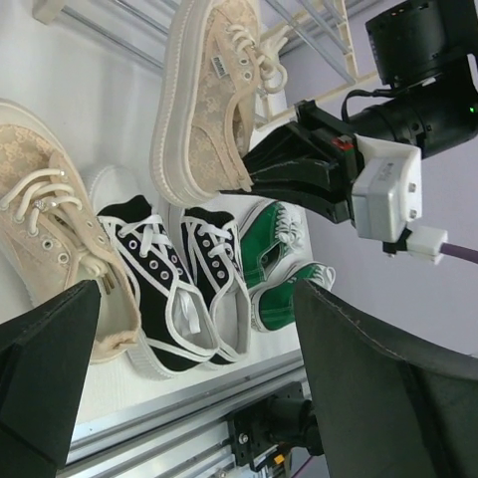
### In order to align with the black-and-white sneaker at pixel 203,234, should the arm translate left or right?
right

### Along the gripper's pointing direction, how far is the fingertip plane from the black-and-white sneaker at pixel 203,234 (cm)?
22.8 cm

